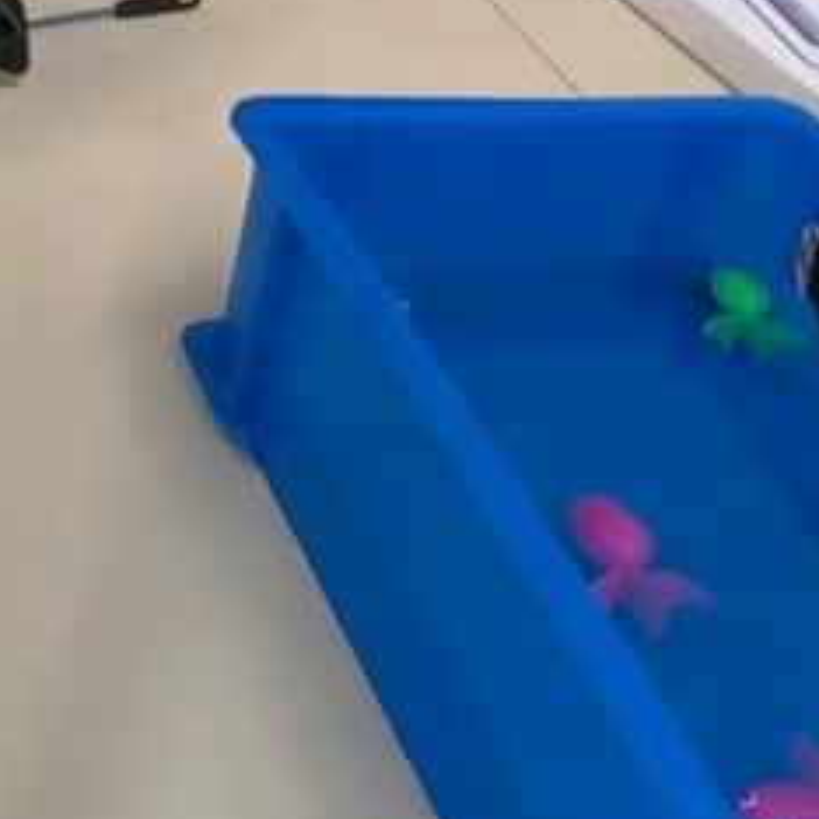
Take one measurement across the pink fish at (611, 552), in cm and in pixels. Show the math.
Real size ≈ 3.4 cm
Edge pixels: (571, 510), (670, 614)
Apparent size = √((670 - 571)² + (614 - 510)²) = 144 px
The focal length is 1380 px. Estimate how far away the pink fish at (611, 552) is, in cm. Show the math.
Depth = focal length × real size / apparent size = 1380 × 3.4 / 144 = 32.6 cm
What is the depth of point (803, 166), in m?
0.408
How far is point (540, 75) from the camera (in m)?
0.592
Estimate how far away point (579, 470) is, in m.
0.361
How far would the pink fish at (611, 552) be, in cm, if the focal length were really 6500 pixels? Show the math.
Depth = focal length × real size / apparent size = 6500 × 3.4 / 144 = 153.5 cm
